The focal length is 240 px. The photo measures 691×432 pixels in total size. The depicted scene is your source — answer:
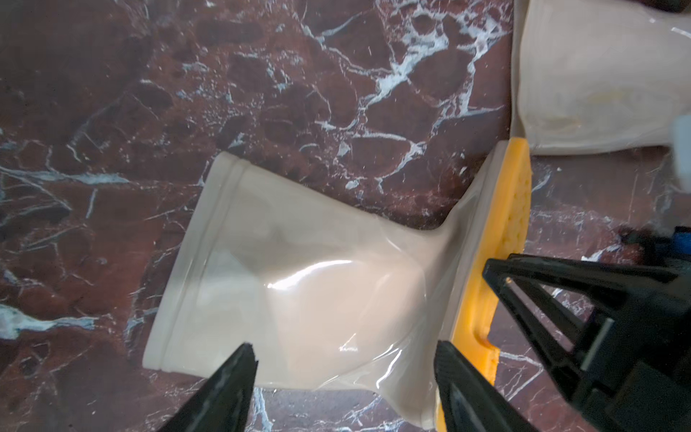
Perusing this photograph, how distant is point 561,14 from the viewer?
0.830 ft

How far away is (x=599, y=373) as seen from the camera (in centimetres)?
12.0

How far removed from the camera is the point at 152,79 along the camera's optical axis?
7.73 inches

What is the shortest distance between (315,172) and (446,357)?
0.170 m

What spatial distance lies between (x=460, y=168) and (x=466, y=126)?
0.042 metres

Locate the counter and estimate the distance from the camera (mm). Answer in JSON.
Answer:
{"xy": [113, 111], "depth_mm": 190}

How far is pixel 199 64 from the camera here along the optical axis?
204 mm

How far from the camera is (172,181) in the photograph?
7.79 inches

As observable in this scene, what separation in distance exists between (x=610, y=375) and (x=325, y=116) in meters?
0.241

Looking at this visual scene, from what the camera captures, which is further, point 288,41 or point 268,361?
point 288,41

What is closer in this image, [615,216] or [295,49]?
[295,49]

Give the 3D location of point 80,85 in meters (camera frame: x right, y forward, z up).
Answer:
(-0.204, 0.186, 0.094)

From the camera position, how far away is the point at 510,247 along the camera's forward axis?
0.199 m

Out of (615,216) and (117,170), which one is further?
(615,216)

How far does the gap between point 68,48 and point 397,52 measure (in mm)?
272

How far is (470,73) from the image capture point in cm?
25.4

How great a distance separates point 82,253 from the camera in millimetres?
185

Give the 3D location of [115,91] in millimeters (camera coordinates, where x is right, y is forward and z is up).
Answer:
(-181, 191, 92)
